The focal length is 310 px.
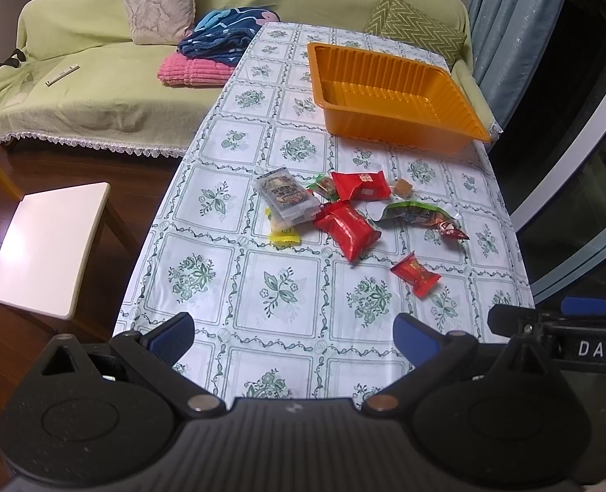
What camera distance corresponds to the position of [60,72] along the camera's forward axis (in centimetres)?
108.8

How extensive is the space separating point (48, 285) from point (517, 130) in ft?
6.537

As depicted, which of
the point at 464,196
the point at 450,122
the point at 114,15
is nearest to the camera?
the point at 464,196

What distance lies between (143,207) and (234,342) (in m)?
1.155

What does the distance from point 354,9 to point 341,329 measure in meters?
1.381

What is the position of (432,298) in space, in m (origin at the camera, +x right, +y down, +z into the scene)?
(0.140, 0.057, 0.306)

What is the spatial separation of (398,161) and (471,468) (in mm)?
415

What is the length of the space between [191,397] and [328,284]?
24.4 cm

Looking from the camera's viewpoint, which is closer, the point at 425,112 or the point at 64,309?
the point at 425,112

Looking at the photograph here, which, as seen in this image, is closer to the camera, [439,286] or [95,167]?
[439,286]

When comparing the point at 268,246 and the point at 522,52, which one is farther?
the point at 522,52

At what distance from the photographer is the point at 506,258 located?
349 millimetres

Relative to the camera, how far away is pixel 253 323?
27.2 cm

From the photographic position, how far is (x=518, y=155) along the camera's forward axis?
49.29 inches

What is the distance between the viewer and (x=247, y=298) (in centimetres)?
28.3

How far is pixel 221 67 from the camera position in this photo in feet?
3.111

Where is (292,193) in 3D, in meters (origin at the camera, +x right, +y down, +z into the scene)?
(-0.011, -0.054, 0.315)

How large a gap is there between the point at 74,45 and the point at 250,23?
4.302ft

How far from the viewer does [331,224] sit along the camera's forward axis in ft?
1.037

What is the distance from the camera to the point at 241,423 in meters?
0.053

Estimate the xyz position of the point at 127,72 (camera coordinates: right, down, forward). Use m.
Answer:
(-0.792, -0.788, 1.050)

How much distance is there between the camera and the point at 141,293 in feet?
0.854

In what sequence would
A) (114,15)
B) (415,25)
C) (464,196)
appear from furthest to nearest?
(114,15) → (415,25) → (464,196)
